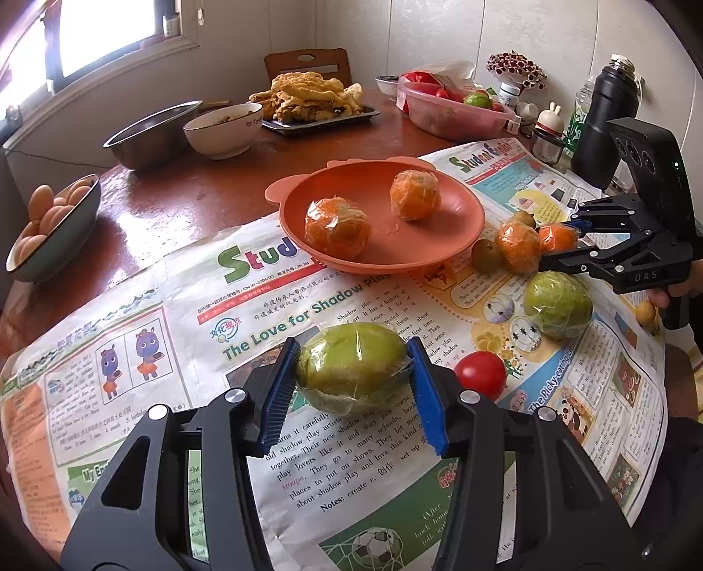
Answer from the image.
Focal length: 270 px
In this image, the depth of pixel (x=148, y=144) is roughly 27 centimeters.
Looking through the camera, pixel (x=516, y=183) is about 29 centimeters away.
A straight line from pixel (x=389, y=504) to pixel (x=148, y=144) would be 47 centimeters long.
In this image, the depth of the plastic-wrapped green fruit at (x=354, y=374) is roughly 10 centimeters.
